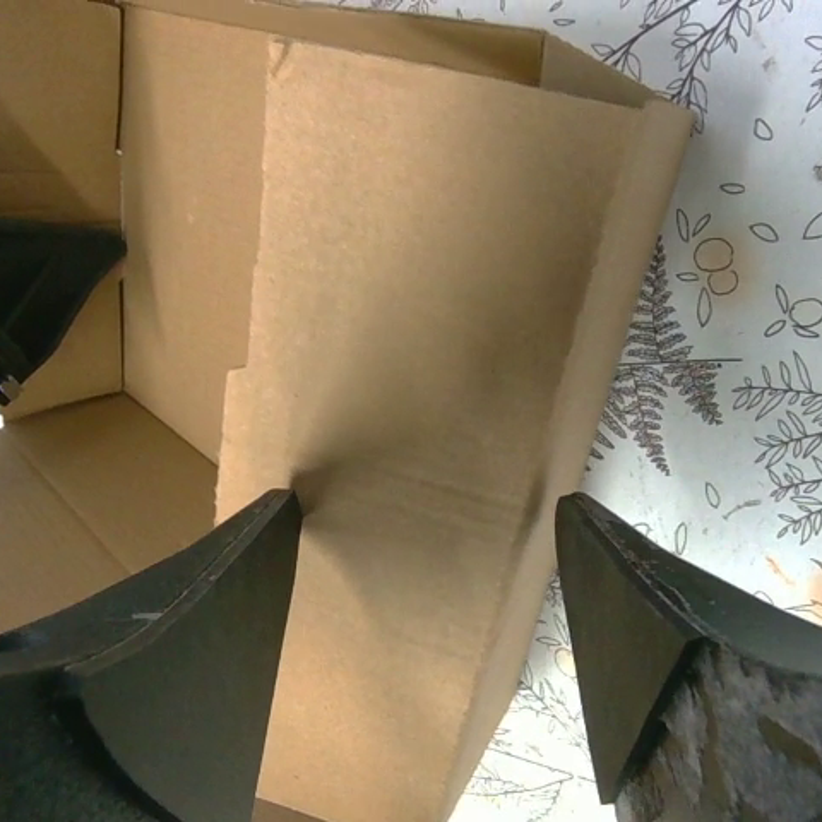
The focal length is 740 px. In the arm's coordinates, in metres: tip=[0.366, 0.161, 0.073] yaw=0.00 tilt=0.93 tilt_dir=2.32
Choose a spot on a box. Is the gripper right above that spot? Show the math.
Box: at (384, 184)
Where the gripper would land: (425, 510)
Gap right in the image: about -0.001 m
Gap up in the image: about 0.063 m
Image right, in the arm's axes = (cos(yaw), sin(yaw)) = (cos(0.00), sin(0.00)) = (1.000, 0.000)
Image up, in the arm's axes = (-sin(yaw), cos(yaw)) = (0.000, 1.000)
Move = gap right * image right + gap up * image up = -0.001 * (1.000, 0.000) + 0.063 * (0.000, 1.000) = (-0.001, 0.063) m
Goal = tip + move = (0.366, 0.161) + (-0.001, 0.063) = (0.365, 0.224) m
Length of the move = sqrt((-0.001)^2 + 0.063^2) = 0.063 m
Lined up (within 0.02 m)? 0.063 >= 0.02, so no
